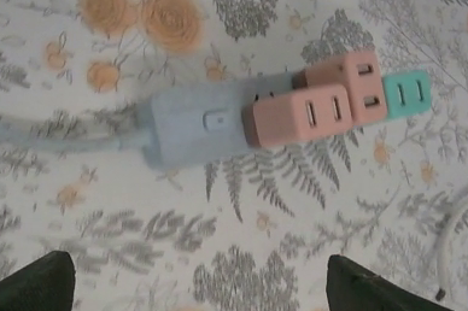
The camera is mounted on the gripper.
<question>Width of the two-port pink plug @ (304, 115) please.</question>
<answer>Roughly 2.5 centimeters.</answer>
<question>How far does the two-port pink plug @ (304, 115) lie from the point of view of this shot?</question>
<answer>Roughly 23.8 centimeters.</answer>
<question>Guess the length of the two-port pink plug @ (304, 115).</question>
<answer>Roughly 5.8 centimeters.</answer>
